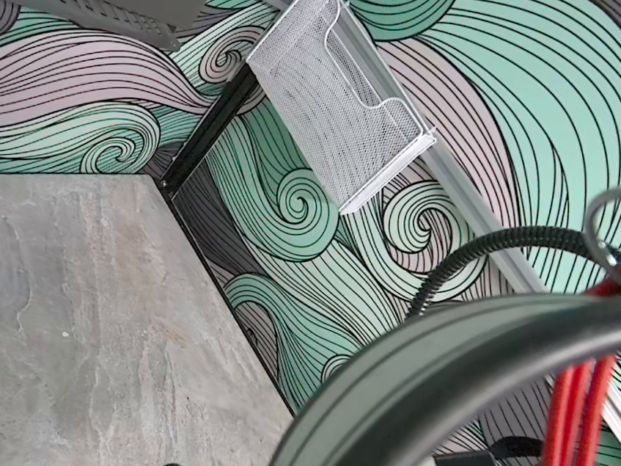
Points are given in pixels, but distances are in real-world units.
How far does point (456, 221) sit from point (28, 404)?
610 millimetres

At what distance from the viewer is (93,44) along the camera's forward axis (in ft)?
2.163

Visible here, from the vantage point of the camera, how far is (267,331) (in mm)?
922

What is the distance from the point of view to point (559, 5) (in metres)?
0.685

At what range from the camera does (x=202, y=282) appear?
853 millimetres

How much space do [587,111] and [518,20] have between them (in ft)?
0.456

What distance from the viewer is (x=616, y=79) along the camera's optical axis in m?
0.661

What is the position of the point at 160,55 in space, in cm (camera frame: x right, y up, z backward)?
(-23.0, 24.2, -75.1)

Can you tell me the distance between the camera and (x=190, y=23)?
507 millimetres

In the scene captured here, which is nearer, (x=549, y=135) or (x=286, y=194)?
(x=549, y=135)

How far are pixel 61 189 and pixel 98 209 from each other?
0.063 metres

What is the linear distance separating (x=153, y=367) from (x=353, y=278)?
353 mm

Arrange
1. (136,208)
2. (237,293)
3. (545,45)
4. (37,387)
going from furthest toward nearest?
(237,293) → (136,208) → (545,45) → (37,387)

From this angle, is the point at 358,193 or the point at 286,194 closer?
the point at 358,193

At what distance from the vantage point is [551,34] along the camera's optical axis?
0.690m

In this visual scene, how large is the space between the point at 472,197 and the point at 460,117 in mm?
107

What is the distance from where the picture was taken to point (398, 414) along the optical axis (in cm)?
6.6

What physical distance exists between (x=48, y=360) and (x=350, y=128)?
0.495m

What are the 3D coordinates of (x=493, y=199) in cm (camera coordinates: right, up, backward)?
(24.5, 3.6, -72.9)

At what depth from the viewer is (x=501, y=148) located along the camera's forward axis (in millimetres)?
722

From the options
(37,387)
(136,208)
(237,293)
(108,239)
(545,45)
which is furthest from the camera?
(237,293)

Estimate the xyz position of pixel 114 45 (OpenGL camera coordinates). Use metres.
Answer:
(-0.272, 0.234, -0.681)
